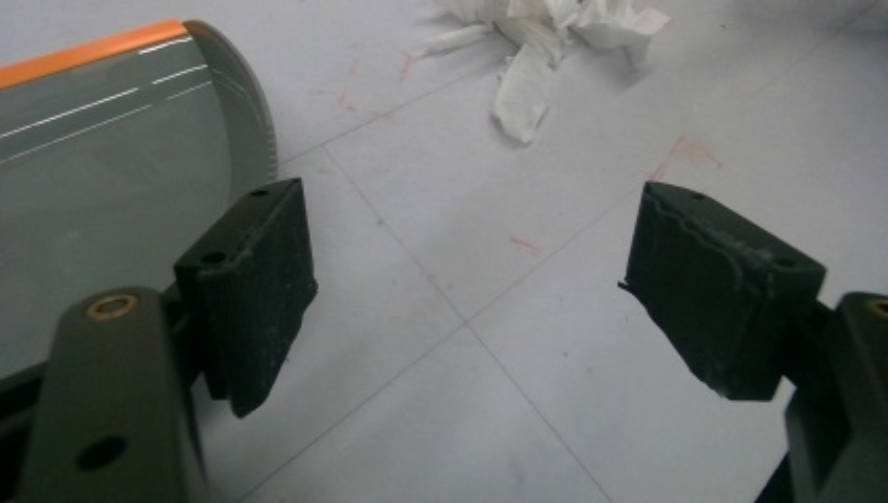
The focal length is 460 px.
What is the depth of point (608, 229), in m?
0.193
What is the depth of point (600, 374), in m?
0.164
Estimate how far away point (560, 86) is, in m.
0.226
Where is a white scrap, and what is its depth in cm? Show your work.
Pixel: (522, 95)
Edges: (501, 82), (544, 102)
Apparent size = √((544 − 501)² + (102 − 82)²) = 47 px
Real size ≈ 2.3 cm
Distance from the camera = focal length × real size / apparent size = 460 × 2.3 / 47 = 22.5 cm
